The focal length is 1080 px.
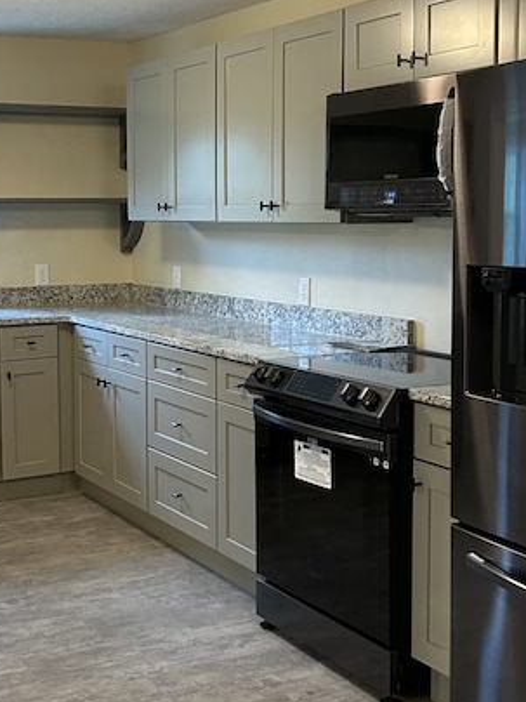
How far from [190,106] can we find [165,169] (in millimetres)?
386

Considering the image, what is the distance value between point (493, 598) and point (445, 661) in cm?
54

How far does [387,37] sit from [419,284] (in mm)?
909

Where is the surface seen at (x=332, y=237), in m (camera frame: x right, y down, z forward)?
(0.28, -0.46, 4.41)

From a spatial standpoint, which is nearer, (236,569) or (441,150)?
(441,150)

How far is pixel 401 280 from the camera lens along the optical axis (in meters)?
4.05

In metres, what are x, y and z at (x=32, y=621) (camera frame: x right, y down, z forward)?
(-0.82, 0.96, 3.84)

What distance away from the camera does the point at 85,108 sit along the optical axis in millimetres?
5589

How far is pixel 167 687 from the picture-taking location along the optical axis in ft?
11.0

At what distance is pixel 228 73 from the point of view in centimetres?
439

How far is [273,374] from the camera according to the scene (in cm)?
362

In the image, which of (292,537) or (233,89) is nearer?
(292,537)

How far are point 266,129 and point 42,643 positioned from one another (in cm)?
206

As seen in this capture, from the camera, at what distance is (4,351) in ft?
17.0

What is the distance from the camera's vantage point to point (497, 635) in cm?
261

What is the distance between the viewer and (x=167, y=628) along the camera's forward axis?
3.80 m

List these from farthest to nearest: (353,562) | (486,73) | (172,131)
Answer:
(172,131)
(353,562)
(486,73)

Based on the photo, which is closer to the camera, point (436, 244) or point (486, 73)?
point (486, 73)

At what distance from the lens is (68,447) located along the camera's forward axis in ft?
17.8

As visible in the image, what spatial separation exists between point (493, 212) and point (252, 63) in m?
1.95

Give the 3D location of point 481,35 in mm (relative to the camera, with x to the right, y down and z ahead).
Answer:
(635, -918, 3165)

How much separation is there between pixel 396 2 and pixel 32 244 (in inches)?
117

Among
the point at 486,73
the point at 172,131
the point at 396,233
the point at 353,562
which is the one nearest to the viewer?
the point at 486,73
